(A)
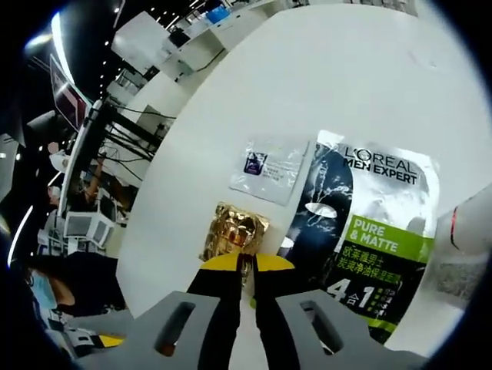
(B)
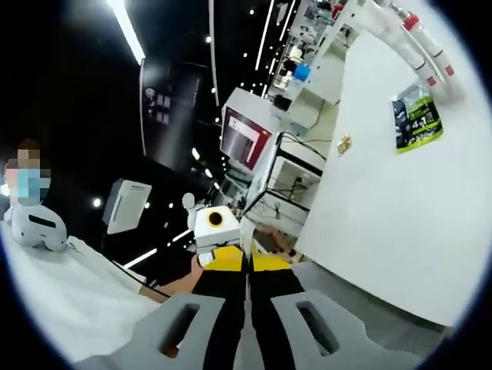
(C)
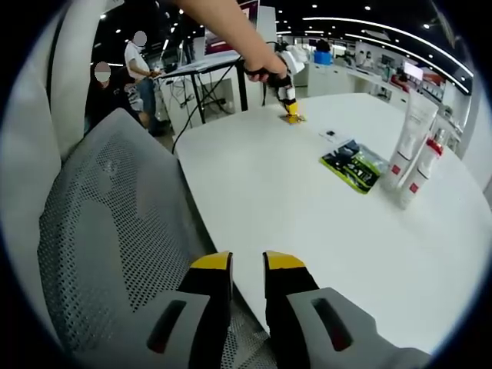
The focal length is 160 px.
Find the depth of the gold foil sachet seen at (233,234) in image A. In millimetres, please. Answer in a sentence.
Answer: The camera is 131 mm from the gold foil sachet seen at (233,234) in image A.
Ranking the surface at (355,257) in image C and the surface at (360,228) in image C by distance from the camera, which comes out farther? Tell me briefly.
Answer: Probably the surface at (360,228) in image C.
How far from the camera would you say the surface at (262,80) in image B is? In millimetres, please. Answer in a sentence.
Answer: It's 4703 mm away.
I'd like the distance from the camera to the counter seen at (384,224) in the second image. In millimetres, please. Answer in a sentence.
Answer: It's roughly 184 mm from the lens.
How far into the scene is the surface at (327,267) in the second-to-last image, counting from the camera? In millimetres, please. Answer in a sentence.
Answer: That's 268 mm.
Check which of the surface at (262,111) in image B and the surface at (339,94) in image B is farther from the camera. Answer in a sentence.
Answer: The farther one is the surface at (262,111) in image B.
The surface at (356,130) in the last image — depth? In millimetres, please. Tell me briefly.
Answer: Looks like 392 mm.
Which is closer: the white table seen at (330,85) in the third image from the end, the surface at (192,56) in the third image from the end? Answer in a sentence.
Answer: It looks like the white table seen at (330,85) in the third image from the end is nearer.
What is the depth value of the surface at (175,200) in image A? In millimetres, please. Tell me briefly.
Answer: Looks like 207 mm.
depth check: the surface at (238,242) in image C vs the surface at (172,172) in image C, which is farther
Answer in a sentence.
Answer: The surface at (172,172) in image C is farther.
